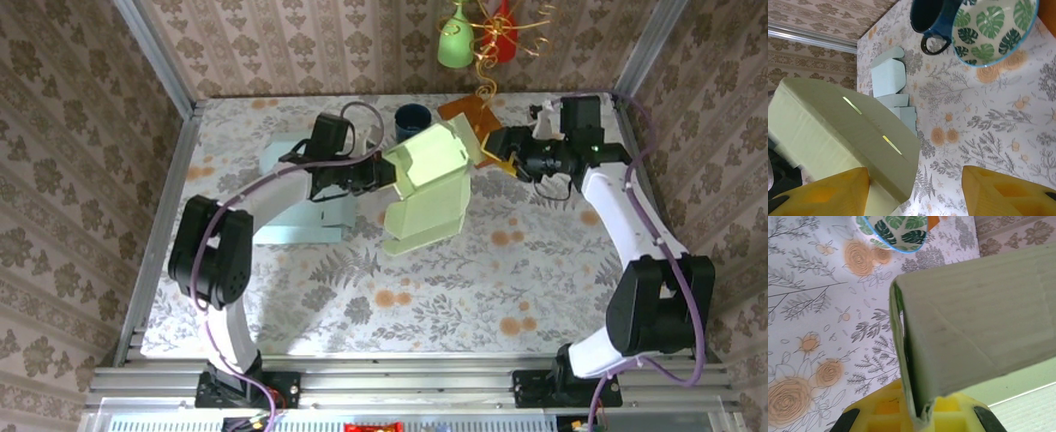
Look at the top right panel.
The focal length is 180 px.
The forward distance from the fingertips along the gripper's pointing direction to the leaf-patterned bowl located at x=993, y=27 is 23.5 cm.
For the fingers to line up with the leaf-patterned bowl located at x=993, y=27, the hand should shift 12.8 cm right.
